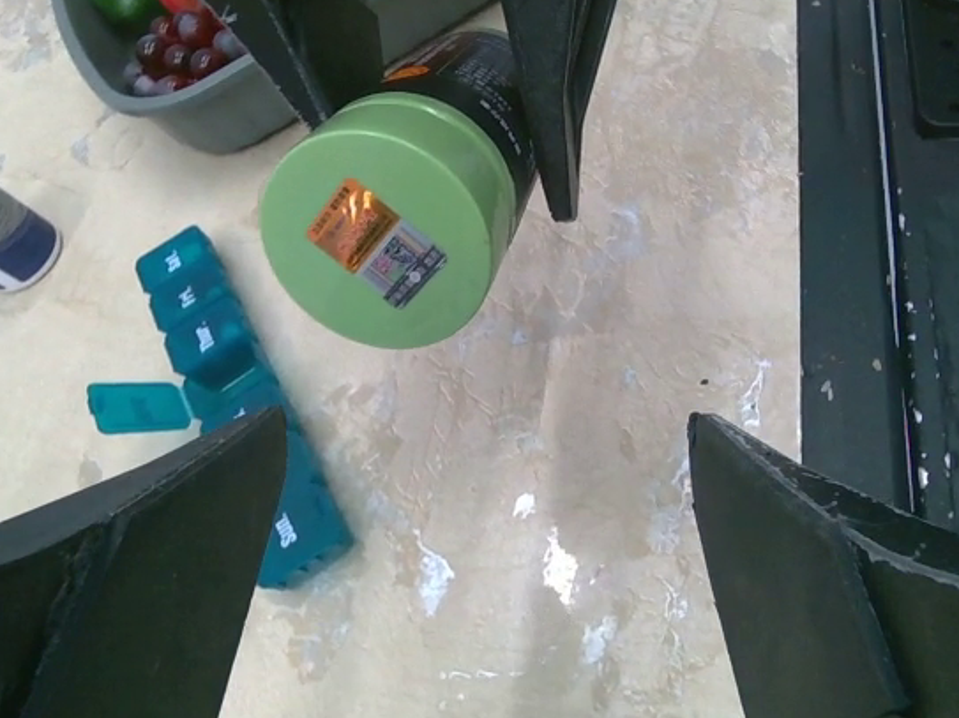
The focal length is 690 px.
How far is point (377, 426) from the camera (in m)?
0.316
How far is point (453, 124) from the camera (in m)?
0.140
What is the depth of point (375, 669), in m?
0.267
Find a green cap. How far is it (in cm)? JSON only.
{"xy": [389, 214], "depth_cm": 13.4}
